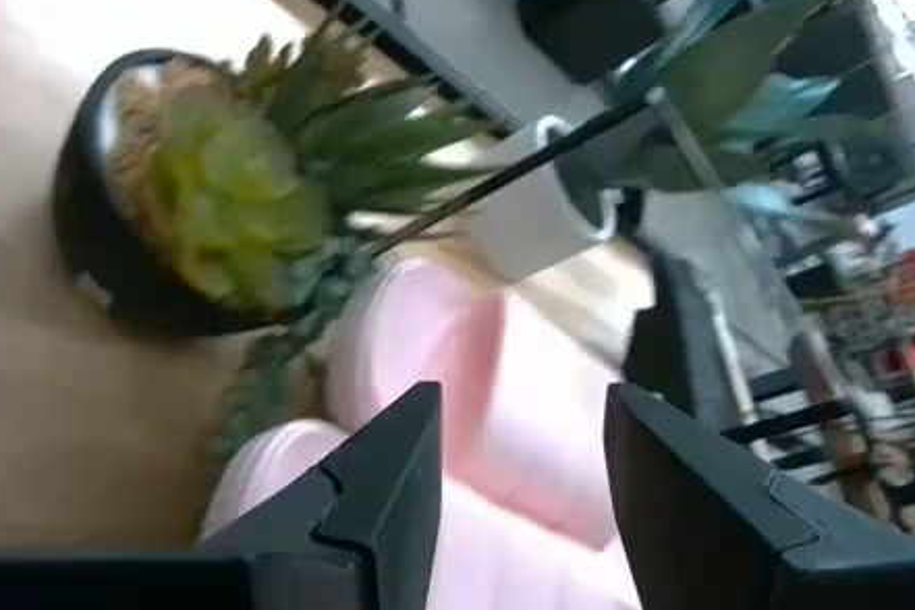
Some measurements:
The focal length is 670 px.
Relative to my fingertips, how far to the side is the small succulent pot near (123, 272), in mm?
left: 119 millimetres

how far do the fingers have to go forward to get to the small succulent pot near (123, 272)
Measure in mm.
100 millimetres

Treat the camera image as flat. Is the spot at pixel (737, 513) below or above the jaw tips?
below

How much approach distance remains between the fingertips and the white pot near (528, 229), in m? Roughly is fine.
0.35 metres

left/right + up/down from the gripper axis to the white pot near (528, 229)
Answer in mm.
right: 24 millimetres, down: 55 millimetres

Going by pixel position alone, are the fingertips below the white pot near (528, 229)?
yes

